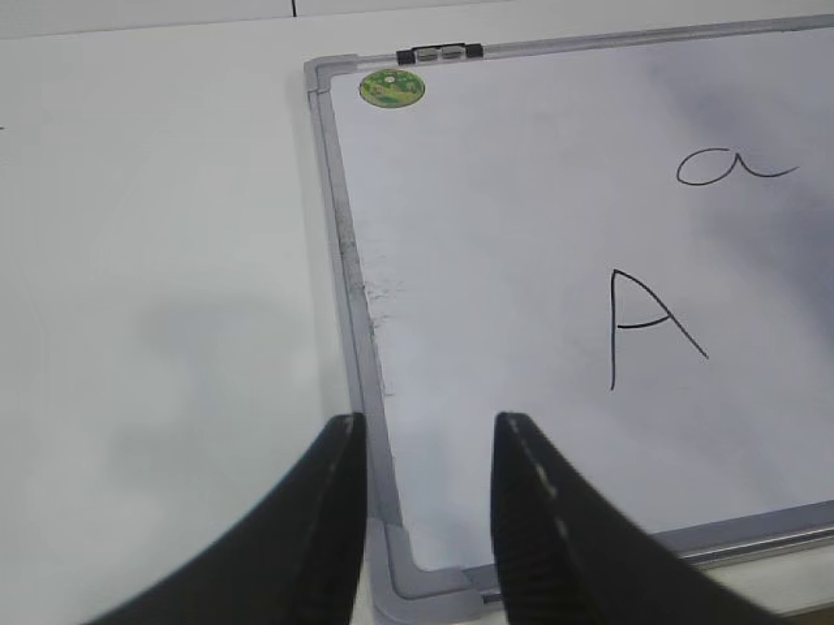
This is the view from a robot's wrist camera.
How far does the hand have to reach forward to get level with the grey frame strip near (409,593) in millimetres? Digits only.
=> 115
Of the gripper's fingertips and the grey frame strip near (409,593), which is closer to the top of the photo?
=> the gripper's fingertips
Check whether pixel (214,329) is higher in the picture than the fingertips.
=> yes
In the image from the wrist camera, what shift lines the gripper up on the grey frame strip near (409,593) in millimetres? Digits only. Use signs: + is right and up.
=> (-7, -147)
